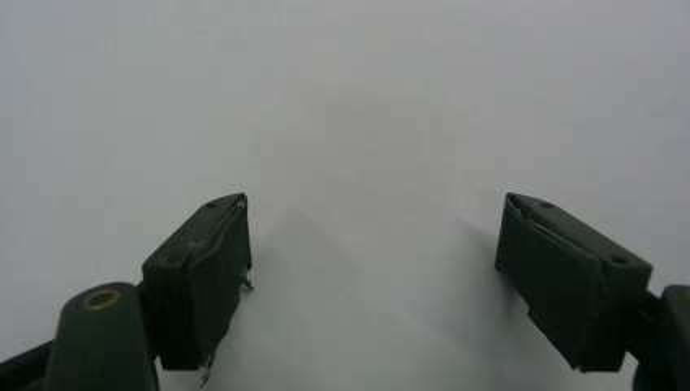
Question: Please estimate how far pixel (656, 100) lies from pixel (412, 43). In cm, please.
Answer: 9.9 centimetres

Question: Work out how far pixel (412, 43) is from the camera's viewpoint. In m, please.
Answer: 0.155 metres

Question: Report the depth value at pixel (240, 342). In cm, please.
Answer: 9.5 centimetres

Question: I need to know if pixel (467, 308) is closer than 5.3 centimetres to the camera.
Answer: no

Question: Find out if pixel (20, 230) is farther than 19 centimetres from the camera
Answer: no

